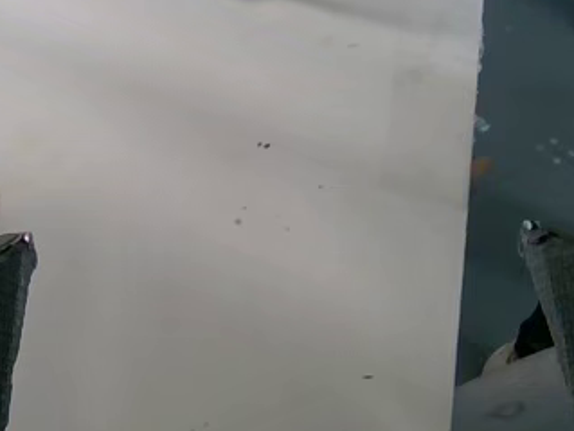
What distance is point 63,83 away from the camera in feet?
0.728

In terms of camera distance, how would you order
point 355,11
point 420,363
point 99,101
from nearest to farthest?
1. point 420,363
2. point 99,101
3. point 355,11

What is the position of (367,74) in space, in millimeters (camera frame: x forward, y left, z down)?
(254, -28, -50)

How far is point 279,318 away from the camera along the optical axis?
176 mm

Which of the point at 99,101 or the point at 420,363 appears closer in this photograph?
the point at 420,363

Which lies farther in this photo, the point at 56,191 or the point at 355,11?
the point at 355,11

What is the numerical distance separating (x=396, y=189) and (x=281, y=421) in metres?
0.087

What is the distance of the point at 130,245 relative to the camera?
0.183m

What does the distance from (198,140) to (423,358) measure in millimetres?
91

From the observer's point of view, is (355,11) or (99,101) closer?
(99,101)

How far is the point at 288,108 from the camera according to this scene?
0.233m

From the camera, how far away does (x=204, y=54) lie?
24.6cm

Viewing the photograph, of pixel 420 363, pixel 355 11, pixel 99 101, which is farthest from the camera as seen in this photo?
pixel 355 11

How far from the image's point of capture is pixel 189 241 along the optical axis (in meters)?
0.187

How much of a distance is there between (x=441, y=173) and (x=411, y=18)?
0.089 metres

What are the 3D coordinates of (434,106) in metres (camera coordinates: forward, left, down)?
(0.249, -0.050, -0.038)

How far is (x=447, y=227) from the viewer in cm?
20.9

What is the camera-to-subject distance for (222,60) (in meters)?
0.245

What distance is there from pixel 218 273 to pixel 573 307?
10.3 centimetres

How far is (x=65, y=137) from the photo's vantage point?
205 millimetres

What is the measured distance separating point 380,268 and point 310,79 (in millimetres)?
82

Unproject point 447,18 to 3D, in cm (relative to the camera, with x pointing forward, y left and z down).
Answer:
(29.0, -6.3, -7.9)

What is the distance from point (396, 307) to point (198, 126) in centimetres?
8.2
